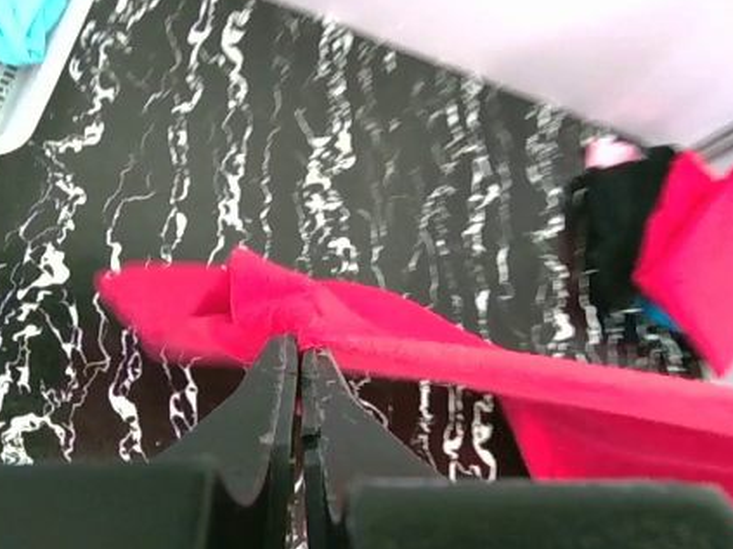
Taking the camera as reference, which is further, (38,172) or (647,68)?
(647,68)

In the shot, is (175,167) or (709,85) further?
(709,85)

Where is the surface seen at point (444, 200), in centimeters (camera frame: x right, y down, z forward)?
(9.6, -9.3, 85.3)

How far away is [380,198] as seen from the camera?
80.2 centimetres

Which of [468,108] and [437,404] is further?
[468,108]

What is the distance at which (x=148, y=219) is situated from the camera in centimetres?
64.8

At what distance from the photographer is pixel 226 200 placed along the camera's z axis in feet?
2.292

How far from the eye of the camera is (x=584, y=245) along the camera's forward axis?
3.123 feet

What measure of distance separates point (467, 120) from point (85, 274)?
0.550 metres

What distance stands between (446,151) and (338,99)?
6.26 inches

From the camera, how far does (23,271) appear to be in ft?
1.877

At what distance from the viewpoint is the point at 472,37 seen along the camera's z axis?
898 mm

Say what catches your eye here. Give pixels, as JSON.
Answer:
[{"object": "cloth", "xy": [446, 357]}]

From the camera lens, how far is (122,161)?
0.654 m

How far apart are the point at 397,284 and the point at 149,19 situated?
1.332 feet

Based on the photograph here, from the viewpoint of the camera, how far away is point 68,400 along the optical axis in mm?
555

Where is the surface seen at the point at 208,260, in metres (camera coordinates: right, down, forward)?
(-0.158, -0.014, 0.665)

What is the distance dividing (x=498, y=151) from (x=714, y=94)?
346mm
